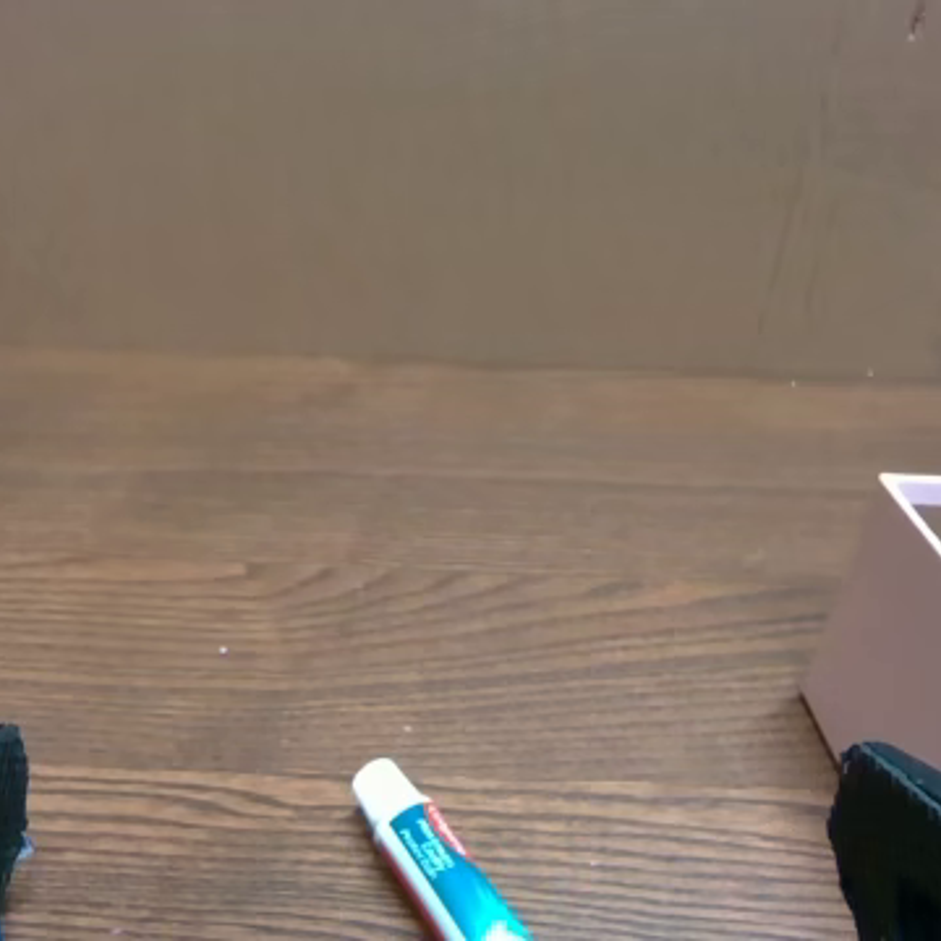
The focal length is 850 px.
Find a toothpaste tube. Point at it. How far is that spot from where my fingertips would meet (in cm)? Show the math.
Where the fingertips would meet: pixel (417, 773), depth ≈ 9.5 cm
Toothpaste tube: pixel (443, 887), depth ≈ 23.9 cm
Forward = object depth − fingertip depth = 23.9 − 9.5 = 14.4 cm
Right of the fingertips ≈ 0.6 cm
Down from the fingertips ≈ 8.3 cm
Total distance = √(forward² + right² + down²) = √(14.4² + 0.6² + 8.3²) = 16.6 cm
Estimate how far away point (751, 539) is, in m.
0.433
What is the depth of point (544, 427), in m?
0.534
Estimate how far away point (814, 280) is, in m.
0.579
